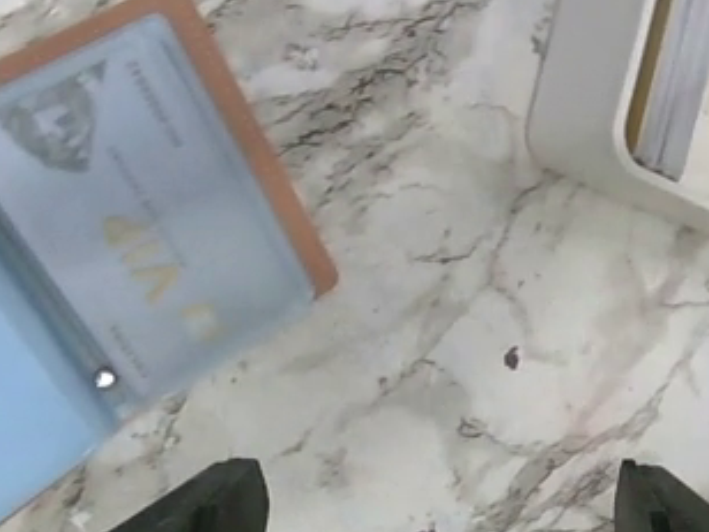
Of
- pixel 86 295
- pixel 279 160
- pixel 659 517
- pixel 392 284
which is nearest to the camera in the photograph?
pixel 659 517

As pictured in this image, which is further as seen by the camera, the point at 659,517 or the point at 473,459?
the point at 473,459

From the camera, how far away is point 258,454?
308 millimetres

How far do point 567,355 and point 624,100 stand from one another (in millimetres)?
123

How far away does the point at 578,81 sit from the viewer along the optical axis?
1.057 feet

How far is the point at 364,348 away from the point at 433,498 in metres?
0.07

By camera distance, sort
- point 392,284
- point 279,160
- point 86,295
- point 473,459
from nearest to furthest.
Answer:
1. point 86,295
2. point 279,160
3. point 392,284
4. point 473,459

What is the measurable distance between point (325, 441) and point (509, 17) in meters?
0.17

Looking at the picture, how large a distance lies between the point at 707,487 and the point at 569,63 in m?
0.23

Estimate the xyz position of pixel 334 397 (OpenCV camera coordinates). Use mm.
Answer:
(-7, 47, 321)

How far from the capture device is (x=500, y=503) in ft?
1.19

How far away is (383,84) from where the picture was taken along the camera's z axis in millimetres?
320

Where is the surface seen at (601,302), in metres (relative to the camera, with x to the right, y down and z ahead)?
(0.107, 0.016, 0.382)

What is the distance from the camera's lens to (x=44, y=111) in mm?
254

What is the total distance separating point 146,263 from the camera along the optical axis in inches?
10.61

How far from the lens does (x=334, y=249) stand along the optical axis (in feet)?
1.04

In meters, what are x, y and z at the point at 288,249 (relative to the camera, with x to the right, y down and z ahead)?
(-0.020, -0.004, 0.288)

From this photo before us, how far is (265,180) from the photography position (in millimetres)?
291

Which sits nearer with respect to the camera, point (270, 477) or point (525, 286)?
point (270, 477)

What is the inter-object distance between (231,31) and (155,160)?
5.3cm

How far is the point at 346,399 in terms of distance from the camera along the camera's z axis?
32.3 cm

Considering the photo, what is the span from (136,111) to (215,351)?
0.236 feet

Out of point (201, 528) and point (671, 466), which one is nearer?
point (201, 528)
